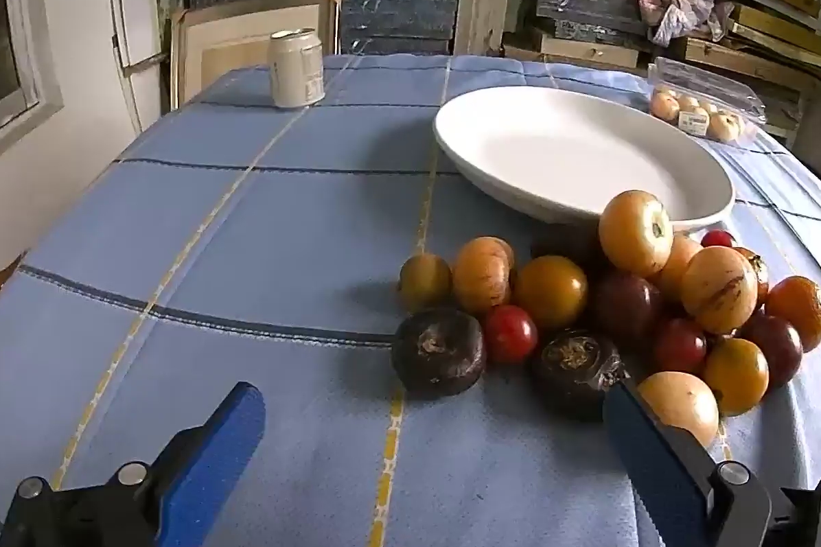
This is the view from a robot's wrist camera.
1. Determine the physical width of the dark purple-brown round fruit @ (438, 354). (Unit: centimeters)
4.1 cm
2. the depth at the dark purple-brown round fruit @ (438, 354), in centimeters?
17.6 cm
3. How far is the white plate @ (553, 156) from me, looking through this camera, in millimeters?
359 mm
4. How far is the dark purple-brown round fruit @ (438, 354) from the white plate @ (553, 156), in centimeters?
25.0 cm
